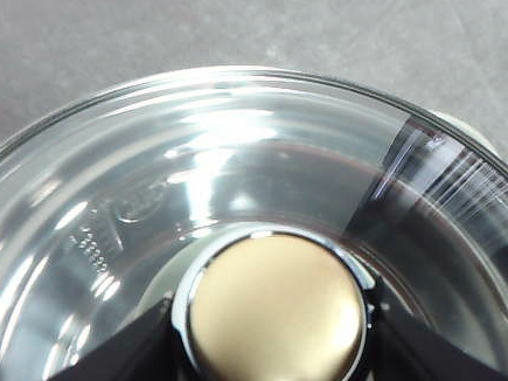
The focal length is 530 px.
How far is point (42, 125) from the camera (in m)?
0.176
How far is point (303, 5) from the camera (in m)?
0.481
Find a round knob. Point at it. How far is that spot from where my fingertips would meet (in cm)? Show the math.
Where the fingertips would meet: pixel (273, 308), depth ≈ 13.3 cm
Round knob: pixel (277, 311), depth ≈ 10.5 cm
Ahead = object depth − fingertip depth = 10.5 − 13.3 = -2.8 cm
Right of the fingertips ≈ 0.1 cm
Down from the fingertips ≈ -0.5 cm
Distance = √(ahead² + right² + down²) = √((-2.8)² + 0.1² + (-0.5)²) = 2.8 cm
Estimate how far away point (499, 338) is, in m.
0.190
